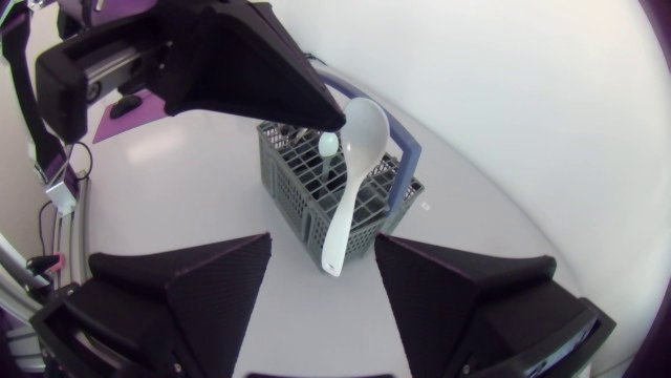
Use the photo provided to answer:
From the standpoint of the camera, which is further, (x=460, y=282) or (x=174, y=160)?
(x=174, y=160)

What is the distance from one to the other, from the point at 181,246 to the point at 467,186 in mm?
603

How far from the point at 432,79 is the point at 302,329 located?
678 mm

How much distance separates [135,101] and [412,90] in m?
0.870

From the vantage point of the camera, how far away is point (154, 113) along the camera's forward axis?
1.754ft

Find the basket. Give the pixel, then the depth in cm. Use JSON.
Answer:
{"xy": [297, 206], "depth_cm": 31.2}

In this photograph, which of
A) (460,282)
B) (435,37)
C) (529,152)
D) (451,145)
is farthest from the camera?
(451,145)

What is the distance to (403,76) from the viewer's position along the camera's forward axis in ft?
2.225

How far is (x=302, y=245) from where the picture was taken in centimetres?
35.1

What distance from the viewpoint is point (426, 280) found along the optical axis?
0.065 m

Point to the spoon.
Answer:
(349,184)

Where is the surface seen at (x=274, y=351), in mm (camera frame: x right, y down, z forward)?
(-64, 216, 233)

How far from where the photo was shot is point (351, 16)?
0.730m

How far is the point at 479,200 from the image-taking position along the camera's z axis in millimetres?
480

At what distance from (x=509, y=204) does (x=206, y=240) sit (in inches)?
26.83

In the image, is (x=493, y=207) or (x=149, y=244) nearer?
(x=149, y=244)

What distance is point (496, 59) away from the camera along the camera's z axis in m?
0.423

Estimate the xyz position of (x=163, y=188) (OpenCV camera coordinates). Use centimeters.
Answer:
(-30.8, 2.2, 37.6)

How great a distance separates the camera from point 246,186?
0.415 m
